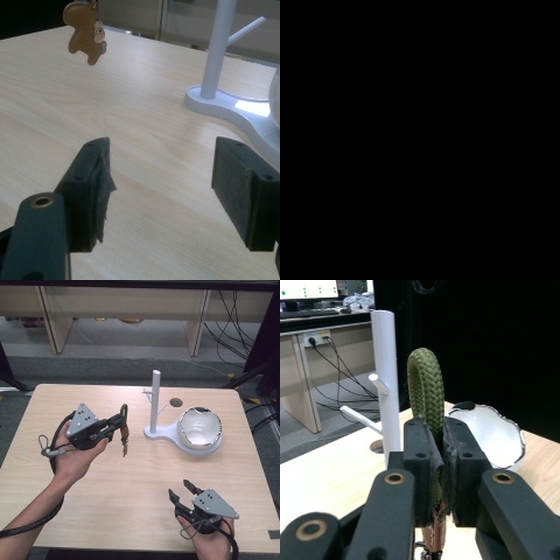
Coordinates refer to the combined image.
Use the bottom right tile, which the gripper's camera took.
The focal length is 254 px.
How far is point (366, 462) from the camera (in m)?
0.449
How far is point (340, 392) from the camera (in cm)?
202.1
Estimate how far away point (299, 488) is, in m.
0.396
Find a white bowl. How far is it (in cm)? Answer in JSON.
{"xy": [491, 434], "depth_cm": 40.4}
